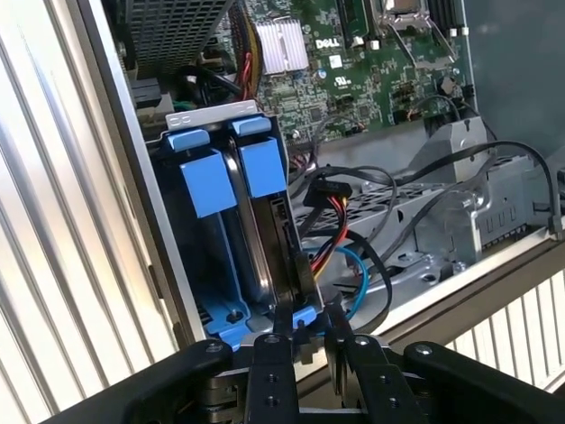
Q1. closest to cam between pixel (93, 10) and the disk at (270, 240)?
A1. pixel (93, 10)

Q2. What is the distance between the camera and pixel (404, 73)?
A2. around 0.389 meters

Q3. Find the distance between pixel (523, 58) and the camera.
A3. around 0.373 meters

